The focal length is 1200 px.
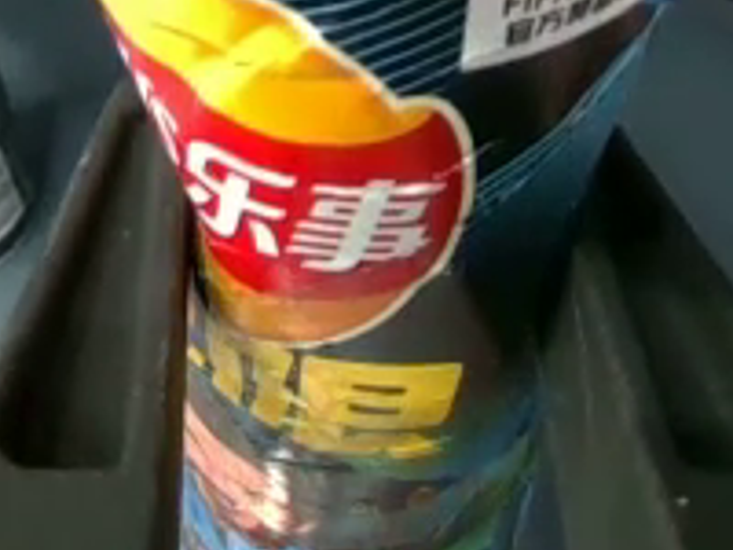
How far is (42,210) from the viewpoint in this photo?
0.411m

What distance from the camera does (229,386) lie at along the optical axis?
0.117m

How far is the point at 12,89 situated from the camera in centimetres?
44.5

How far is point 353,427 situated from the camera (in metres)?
0.115

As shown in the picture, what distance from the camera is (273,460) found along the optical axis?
0.404ft

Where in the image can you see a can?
(353,181)

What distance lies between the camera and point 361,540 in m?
0.133
